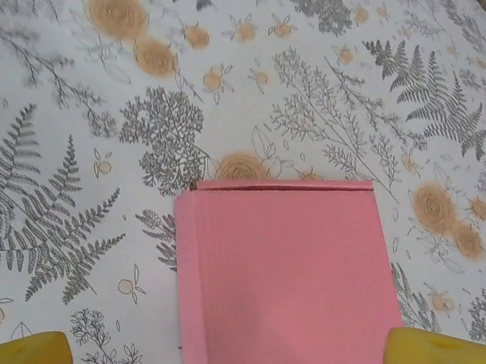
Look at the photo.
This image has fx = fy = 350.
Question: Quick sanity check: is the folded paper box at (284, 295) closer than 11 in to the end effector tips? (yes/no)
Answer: Yes.

